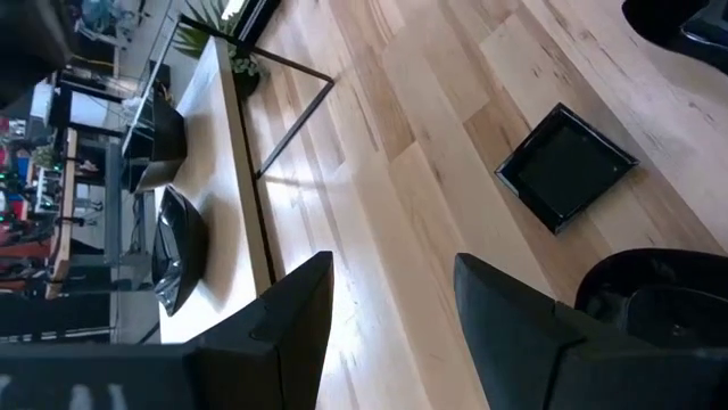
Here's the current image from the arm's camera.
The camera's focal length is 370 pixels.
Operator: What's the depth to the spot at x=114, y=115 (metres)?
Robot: 3.471 m
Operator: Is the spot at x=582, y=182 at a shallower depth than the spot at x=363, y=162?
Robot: yep
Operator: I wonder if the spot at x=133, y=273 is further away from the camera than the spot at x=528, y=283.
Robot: yep
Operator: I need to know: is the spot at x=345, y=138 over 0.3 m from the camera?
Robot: yep
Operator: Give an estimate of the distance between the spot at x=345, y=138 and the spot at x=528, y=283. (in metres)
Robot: 0.263 m
